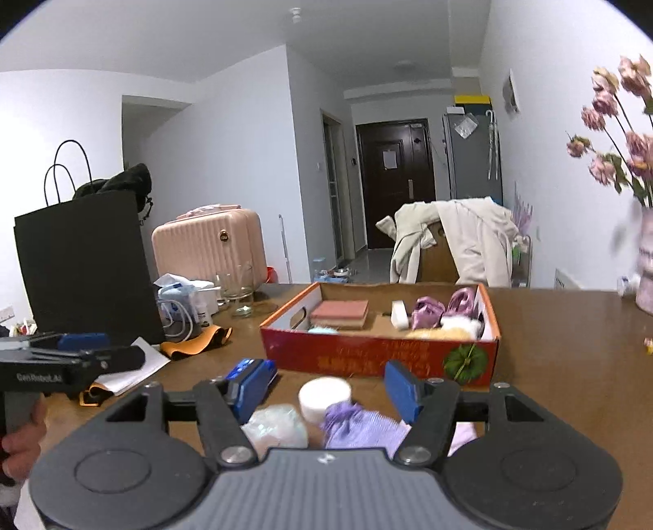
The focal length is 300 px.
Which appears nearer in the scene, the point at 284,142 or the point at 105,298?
the point at 105,298

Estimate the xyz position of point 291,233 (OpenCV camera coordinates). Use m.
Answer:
(-0.371, -0.624, 3.025)

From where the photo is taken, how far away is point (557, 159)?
1086 mm

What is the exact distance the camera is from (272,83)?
8.254ft

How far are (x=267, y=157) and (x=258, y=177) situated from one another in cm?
22.7

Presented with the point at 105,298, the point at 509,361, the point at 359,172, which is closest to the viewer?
the point at 509,361

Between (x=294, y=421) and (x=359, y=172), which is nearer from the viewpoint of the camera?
(x=294, y=421)

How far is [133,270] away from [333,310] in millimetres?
391

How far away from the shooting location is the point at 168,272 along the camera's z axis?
0.766 meters

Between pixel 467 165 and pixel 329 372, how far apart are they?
9.697ft

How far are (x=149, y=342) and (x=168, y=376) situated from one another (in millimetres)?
127

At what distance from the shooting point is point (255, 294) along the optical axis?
0.815 m

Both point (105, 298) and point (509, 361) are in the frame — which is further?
point (105, 298)

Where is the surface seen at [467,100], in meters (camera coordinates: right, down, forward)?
(1.456, -2.024, 2.438)

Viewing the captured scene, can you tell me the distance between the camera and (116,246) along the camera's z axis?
0.449m

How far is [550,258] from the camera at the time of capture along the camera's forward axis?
1371 mm

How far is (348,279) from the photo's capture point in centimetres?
327.9

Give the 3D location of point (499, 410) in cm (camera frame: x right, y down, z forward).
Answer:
(4.8, 3.2, 7.0)

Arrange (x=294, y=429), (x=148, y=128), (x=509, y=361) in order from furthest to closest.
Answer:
(x=148, y=128) → (x=509, y=361) → (x=294, y=429)

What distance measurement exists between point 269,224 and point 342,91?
2.690 meters

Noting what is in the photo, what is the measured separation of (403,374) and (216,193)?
349.4 cm

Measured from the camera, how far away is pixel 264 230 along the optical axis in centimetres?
310.5

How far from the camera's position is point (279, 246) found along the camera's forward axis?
10.207ft
